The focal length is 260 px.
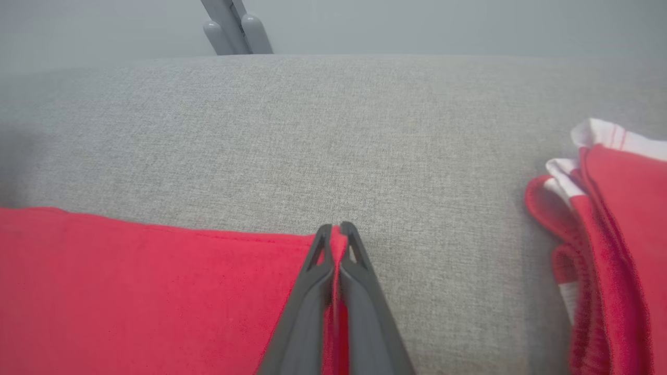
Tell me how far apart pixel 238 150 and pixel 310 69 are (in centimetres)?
9.4

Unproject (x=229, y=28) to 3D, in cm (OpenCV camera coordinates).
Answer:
(-20.1, -30.6, 49.5)

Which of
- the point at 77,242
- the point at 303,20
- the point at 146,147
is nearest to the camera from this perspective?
the point at 77,242

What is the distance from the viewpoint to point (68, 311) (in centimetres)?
12.9

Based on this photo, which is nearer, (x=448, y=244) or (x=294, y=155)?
(x=448, y=244)

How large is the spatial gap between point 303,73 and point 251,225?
133 millimetres

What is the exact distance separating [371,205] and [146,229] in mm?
131

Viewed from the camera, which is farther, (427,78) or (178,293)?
(427,78)

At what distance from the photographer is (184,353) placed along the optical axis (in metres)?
0.115

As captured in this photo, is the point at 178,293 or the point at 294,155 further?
the point at 294,155

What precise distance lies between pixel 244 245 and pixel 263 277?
0.85 inches

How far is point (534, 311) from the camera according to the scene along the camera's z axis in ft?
0.366

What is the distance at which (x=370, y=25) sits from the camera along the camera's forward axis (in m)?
0.443

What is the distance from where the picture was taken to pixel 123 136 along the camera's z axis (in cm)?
19.7

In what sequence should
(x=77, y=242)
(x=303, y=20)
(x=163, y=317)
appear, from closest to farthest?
(x=163, y=317)
(x=77, y=242)
(x=303, y=20)

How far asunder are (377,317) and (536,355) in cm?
9.5

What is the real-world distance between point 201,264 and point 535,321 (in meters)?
0.161

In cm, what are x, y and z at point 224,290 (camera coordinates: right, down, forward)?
(-5.3, 5.2, 12.7)

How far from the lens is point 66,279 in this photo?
138 mm

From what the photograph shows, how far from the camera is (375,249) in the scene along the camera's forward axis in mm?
132

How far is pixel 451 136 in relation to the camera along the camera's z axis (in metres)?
0.160

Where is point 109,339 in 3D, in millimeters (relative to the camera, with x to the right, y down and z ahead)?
(-109, 76, 121)

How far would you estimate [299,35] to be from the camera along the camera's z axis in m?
0.487
